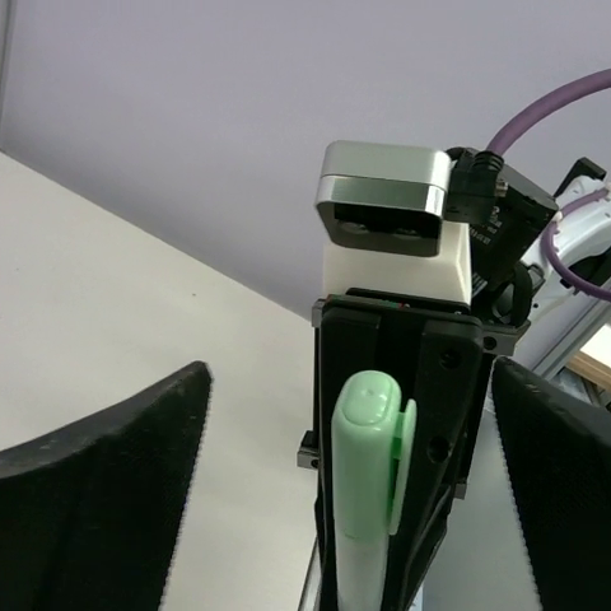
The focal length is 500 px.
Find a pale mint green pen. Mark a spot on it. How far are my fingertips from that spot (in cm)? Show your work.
Where the fingertips would meet: at (346, 370), depth ≈ 14.9 cm
Pale mint green pen: at (372, 432), depth ≈ 11.1 cm
Forward = object depth - fingertip depth = 11.1 - 14.9 = -3.8 cm
Right of the fingertips ≈ 0.6 cm
Down from the fingertips ≈ 0.9 cm
Straight-line distance = √(forward² + right² + down²) = √((-3.8)² + 0.6² + 0.9²) = 4.0 cm
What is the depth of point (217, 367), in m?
0.652
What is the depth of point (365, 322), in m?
0.182
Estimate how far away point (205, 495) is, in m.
0.505
